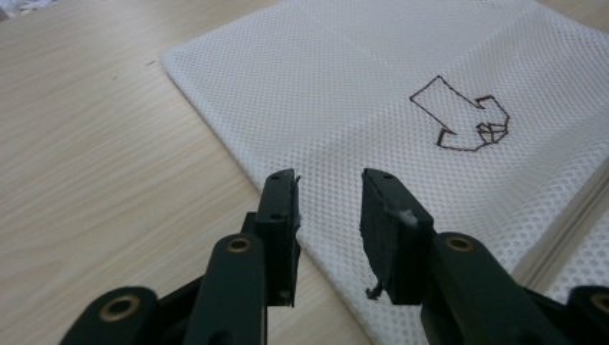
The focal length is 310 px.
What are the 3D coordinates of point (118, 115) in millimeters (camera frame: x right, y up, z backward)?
(-150, 46, -250)

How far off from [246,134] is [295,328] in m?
0.130

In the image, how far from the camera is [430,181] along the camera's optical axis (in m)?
0.197

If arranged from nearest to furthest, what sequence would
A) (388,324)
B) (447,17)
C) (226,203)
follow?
1. (388,324)
2. (226,203)
3. (447,17)

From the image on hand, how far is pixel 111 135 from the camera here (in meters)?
0.238

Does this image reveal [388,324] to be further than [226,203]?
No

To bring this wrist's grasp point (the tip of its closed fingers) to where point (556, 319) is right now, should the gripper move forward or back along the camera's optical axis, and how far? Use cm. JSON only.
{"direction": "back", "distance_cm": 5.0}

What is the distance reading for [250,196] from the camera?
0.653 ft

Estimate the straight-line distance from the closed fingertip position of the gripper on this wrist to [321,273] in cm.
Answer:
8.2

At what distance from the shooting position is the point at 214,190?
0.204 metres

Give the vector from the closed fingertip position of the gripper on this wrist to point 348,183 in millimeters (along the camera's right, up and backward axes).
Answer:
(18, -5, -87)

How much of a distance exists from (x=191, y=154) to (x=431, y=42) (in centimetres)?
21.7

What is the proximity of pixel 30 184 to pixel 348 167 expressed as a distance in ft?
0.729

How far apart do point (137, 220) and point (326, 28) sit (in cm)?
22.3

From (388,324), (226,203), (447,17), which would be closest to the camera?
(388,324)

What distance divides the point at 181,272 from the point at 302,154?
10.2 cm

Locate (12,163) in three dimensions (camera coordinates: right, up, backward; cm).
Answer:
(-21.8, 0.7, -23.0)

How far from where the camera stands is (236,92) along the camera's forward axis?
24.6 centimetres

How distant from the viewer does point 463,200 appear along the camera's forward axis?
7.37 inches

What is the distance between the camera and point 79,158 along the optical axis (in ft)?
0.747

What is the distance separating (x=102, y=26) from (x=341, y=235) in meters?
0.333

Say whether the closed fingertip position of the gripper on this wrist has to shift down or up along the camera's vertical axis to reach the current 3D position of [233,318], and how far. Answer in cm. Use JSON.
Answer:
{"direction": "down", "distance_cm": 2.3}

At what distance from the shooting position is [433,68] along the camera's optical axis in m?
0.248

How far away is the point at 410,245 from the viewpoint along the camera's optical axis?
7.6 cm

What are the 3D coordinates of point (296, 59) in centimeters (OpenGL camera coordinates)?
(-0.7, 9.5, -26.2)

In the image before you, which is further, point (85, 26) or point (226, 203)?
point (85, 26)

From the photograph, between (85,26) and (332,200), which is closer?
(332,200)
